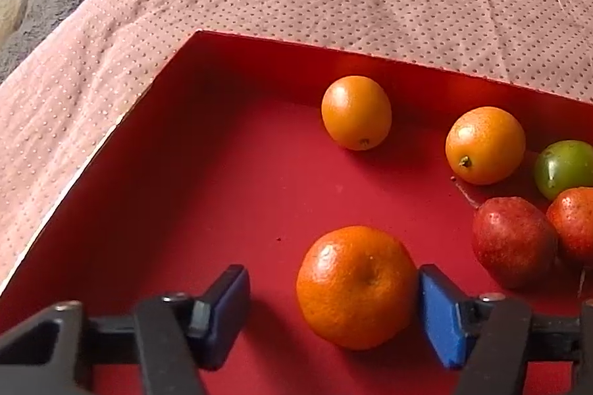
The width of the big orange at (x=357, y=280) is 37 mm.
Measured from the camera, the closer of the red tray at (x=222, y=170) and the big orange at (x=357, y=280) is the big orange.
